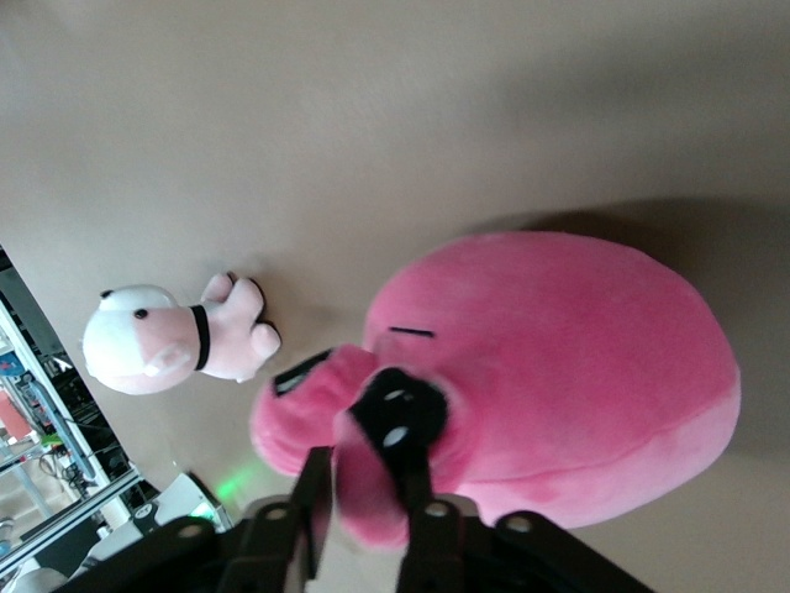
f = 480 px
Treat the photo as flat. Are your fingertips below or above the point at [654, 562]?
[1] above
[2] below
[1]
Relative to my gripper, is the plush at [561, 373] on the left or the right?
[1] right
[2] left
[1]
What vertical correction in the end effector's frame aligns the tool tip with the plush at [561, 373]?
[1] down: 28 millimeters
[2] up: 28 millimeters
[2]
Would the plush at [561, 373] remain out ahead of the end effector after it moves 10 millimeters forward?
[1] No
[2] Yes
[2]
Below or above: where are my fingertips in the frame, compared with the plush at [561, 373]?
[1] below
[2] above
[1]
